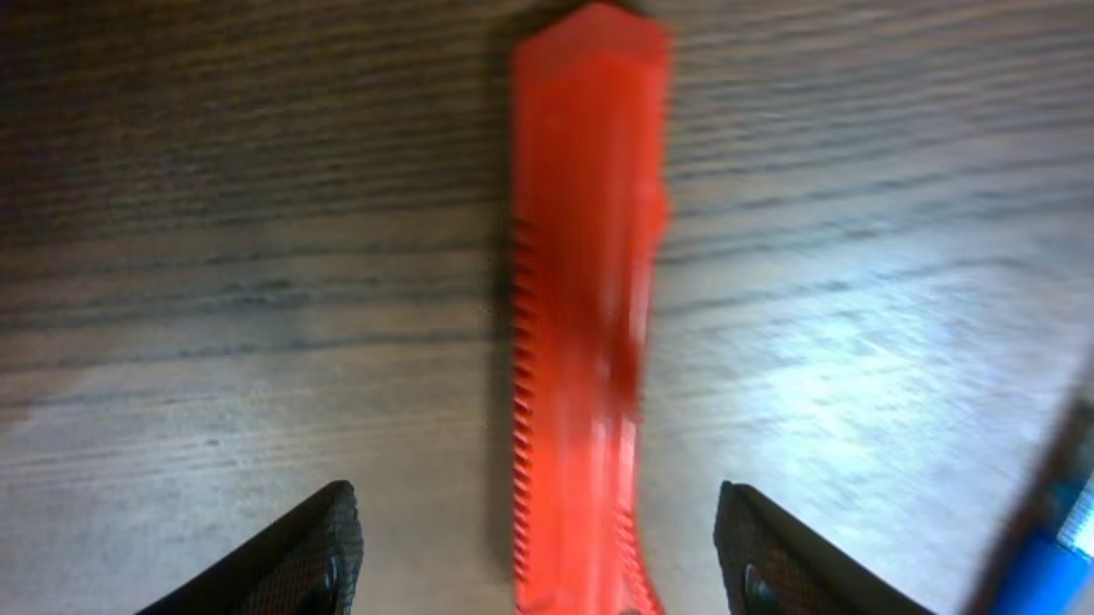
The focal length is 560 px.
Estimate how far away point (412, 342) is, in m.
0.115
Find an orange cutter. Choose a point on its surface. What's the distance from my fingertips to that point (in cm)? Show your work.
Where the fingertips would meet: at (541, 509), depth ≈ 9.5 cm
Orange cutter: at (590, 65), depth ≈ 8.5 cm
Forward = object depth − fingertip depth = 8.5 − 9.5 = -1.0 cm
Right of the fingertips ≈ 0.8 cm
Down from the fingertips ≈ -7.2 cm
Total distance = √(forward² + right² + down²) = √((-1.0)² + 0.8² + (-7.2)²) = 7.3 cm
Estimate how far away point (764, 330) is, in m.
0.112
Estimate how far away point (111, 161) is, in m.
0.101
